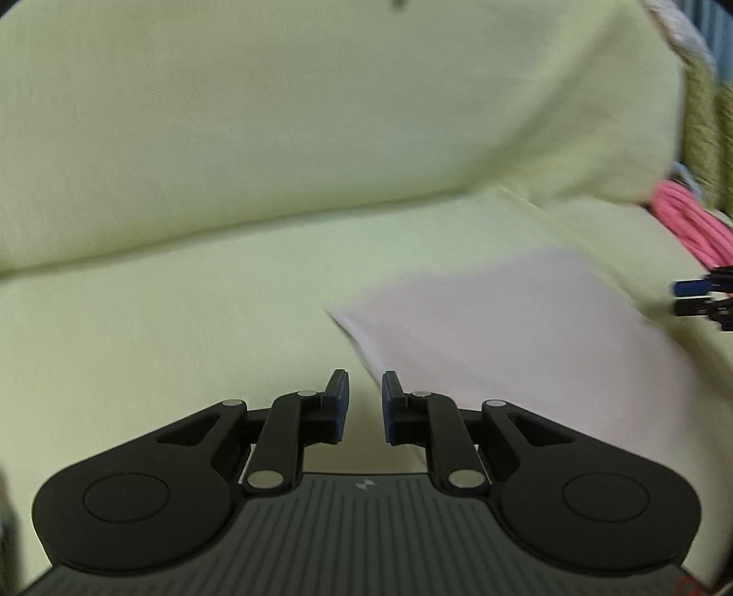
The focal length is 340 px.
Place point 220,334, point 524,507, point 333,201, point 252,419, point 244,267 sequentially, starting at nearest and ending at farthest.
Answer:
point 524,507
point 252,419
point 220,334
point 244,267
point 333,201

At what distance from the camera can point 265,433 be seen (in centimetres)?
7.8

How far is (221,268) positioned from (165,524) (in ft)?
0.635

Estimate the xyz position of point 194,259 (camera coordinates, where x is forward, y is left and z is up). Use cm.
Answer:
(21.7, 12.5, 3.2)

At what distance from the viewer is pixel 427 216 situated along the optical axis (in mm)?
304

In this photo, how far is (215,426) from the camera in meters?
0.078

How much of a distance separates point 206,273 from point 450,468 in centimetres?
19.9

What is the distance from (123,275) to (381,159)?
0.881ft

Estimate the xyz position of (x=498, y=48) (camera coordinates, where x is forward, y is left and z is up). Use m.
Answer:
(0.299, -0.150, 0.302)

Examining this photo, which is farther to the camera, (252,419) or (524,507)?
(252,419)

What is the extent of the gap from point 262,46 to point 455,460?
12.25 inches

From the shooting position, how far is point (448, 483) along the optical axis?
0.193 ft

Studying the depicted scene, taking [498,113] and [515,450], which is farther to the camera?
[498,113]

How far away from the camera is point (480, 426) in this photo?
8.9 cm

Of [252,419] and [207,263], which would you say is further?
[207,263]

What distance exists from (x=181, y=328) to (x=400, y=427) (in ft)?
0.455

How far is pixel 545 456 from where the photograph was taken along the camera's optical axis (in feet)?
0.204

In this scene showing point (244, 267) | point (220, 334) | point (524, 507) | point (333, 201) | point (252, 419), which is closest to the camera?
point (524, 507)

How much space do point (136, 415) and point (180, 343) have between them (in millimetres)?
49

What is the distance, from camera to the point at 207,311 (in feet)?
0.605

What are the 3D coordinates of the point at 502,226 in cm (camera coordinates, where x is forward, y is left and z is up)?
(31.4, -12.9, 7.7)

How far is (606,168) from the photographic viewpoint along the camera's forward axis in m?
0.433

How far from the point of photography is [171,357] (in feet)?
0.518
